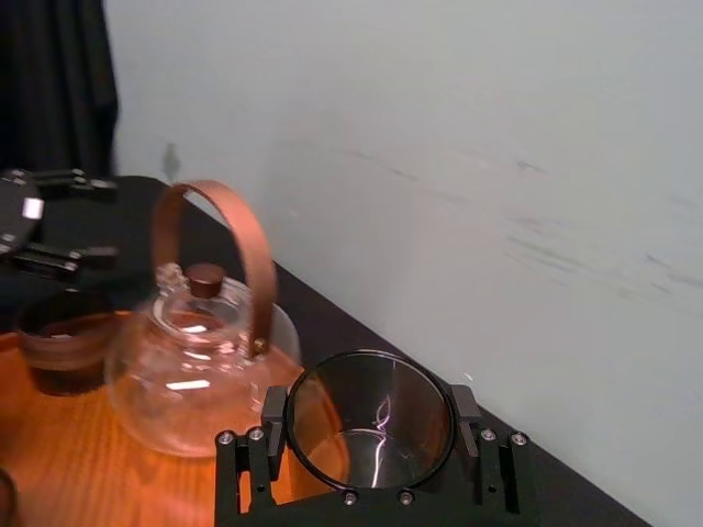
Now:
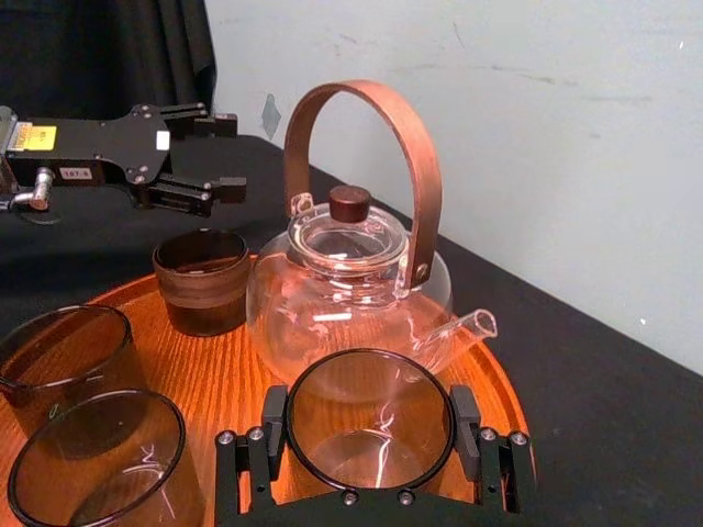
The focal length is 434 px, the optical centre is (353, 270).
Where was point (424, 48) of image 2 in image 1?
[305, 128]
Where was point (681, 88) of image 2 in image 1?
[486, 195]
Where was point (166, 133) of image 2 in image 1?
[37, 200]
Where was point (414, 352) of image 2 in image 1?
[257, 414]
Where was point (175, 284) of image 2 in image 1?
[37, 349]
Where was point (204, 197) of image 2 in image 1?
[71, 267]
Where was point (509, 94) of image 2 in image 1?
[370, 178]
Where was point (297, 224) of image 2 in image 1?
[160, 295]
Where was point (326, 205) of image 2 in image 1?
[188, 280]
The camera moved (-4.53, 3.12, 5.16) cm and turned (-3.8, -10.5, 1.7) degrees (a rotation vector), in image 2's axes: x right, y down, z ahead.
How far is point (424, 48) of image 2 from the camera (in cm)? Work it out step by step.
Same point in image 1: (305, 128)
Lens distortion: small
Without the rotation = (305, 128) rotated by (3.8, 10.5, -1.7) degrees = (380, 96)
Disparity in y = 96 - 48 = 48 px
Pixels from centre = 96 - 270 = -174 px
Depth = (focal length · move down - pixels from centre · move ahead) / disparity = (434 · 3.12 - (-174) · 5.16) / 48 = (1354.08 - (-897.84)) / 48 = 2251.92 / 48 = 46.9 cm
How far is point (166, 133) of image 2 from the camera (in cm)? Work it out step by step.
Same point in image 1: (37, 200)
Lens distortion: small
Without the rotation = (37, 200) rotated by (3.8, 10.5, -1.7) degrees = (141, 187)
Disparity in y = 187 - 133 = 54 px
Pixels from centre = 187 - 270 = -83 px
Depth = (focal length · move down - pixels from centre · move ahead) / disparity = (434 · 3.12 - (-83) · 5.16) / 54 = (1354.08 - (-428.28)) / 54 = 1782.36 / 54 = 33.0 cm
